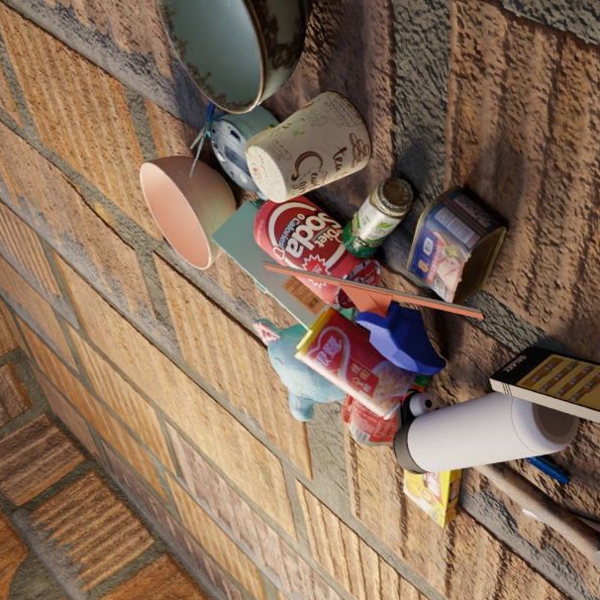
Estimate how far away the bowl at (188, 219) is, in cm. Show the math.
Edges: (146, 161), (211, 266)
Real size across the view ≈ 15.8 cm
Size in pixels = √((211 − 146)² + (266 − 161)²) = 123 px
Focal length ≈ 910 px
Distance from the camera = focal length × real size ÷ size in pixels = 910 × 15.8 ÷ 123 = 116.9 cm
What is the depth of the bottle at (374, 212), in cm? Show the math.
Edges: (407, 181), (349, 252)
Real size across the view ≈ 8.9 cm
Size in pixels = √((407 − 349)² + (252 − 181)²) = 92 px
Distance from the camera = focal length × real size ÷ size in pixels = 910 × 8.9 ÷ 92 = 88.0 cm
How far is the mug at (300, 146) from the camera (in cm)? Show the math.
Edges: (251, 177), (364, 120)
Real size across the view ≈ 12.2 cm
Size in pixels = √((364 − 251)² + (177 − 120)²) = 127 px
Distance from the camera = focal length × real size ÷ size in pixels = 910 × 12.2 ÷ 127 = 87.4 cm
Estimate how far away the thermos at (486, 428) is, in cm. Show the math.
Edges: (394, 447), (579, 418)
Real size across the view ≈ 18.8 cm
Size in pixels = √((579 − 394)² + (447 − 418)²) = 187 px
Distance from the camera = focal length × real size ÷ size in pixels = 910 × 18.8 ÷ 187 = 91.5 cm
